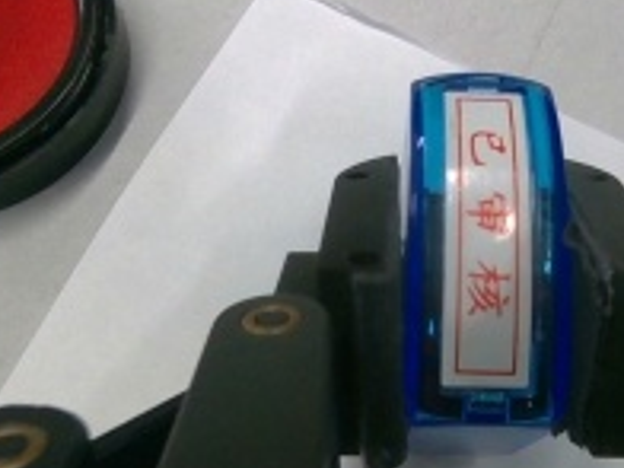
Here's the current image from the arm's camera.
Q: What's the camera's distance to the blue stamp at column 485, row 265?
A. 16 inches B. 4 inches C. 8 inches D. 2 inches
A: B. 4 inches
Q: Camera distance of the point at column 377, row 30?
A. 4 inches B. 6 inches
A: B. 6 inches
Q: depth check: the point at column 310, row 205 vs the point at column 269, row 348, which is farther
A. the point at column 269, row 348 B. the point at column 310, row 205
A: B. the point at column 310, row 205
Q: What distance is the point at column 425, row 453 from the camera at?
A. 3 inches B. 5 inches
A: B. 5 inches
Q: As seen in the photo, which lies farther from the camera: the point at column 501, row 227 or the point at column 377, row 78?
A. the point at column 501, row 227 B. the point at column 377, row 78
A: B. the point at column 377, row 78
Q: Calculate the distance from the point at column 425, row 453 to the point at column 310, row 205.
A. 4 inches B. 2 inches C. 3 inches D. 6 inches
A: B. 2 inches
